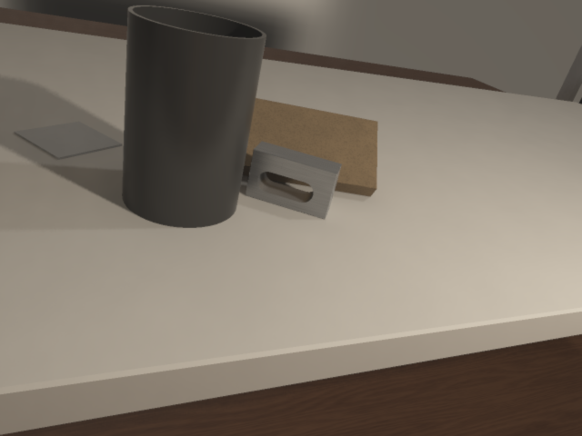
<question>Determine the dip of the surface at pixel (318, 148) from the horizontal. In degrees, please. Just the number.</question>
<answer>37</answer>
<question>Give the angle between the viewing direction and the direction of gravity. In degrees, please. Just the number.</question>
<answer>62</answer>
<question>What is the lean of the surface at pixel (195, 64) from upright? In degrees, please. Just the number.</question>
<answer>0</answer>
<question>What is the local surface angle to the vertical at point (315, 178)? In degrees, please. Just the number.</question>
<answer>0</answer>
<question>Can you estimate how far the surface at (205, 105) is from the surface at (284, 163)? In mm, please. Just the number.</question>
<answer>99</answer>
